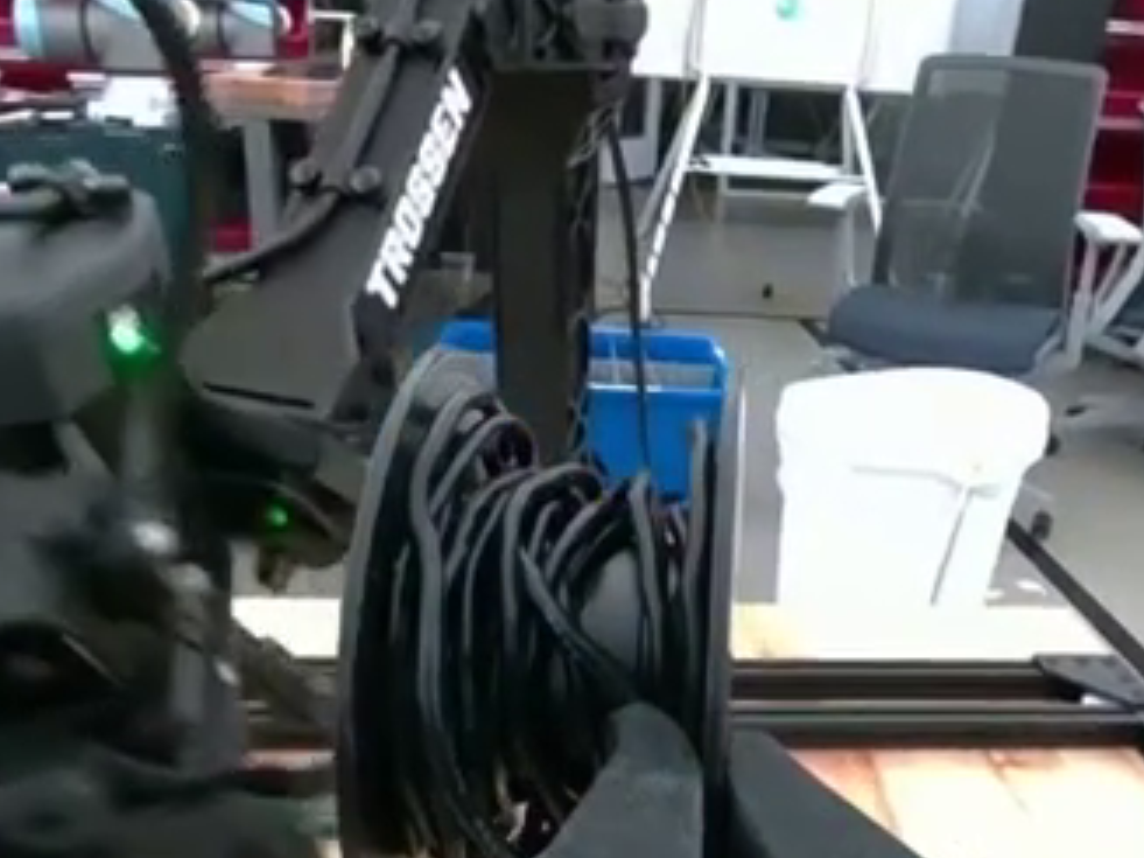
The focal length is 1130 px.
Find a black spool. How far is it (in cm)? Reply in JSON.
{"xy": [544, 646], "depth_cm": 12.5}
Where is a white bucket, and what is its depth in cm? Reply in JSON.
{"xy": [911, 439], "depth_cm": 171.7}
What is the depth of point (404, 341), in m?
0.380
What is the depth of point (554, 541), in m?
0.127
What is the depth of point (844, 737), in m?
0.679
